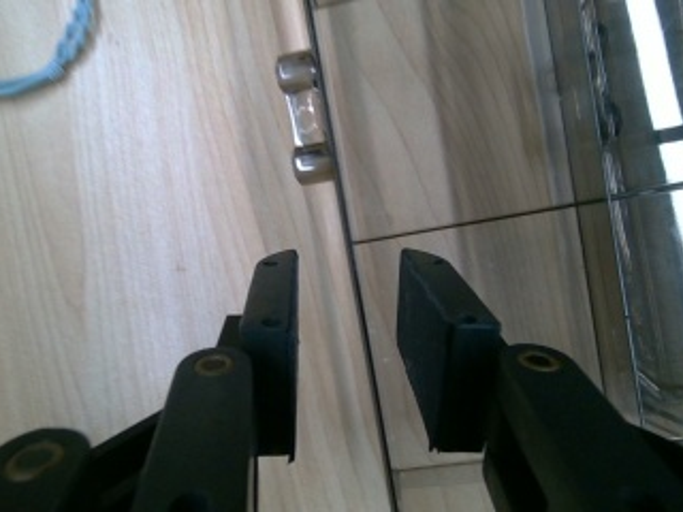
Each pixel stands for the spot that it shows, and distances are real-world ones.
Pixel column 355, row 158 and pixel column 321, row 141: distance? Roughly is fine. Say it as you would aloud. Four centimetres
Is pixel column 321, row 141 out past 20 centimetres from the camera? No
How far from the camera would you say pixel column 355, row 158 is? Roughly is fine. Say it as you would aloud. Sixteen centimetres
